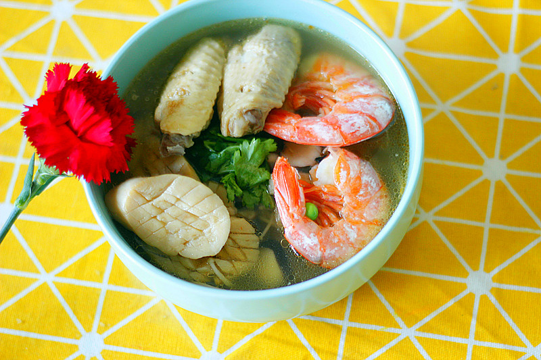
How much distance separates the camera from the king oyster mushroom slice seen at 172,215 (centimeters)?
37.7 centimeters
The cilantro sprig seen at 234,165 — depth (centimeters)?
39.3 centimeters
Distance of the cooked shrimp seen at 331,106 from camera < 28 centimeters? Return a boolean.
false
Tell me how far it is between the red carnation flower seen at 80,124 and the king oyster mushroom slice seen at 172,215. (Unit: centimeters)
7.0 centimeters
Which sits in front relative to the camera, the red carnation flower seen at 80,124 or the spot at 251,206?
the red carnation flower seen at 80,124
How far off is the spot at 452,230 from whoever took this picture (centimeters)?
43.3 centimeters
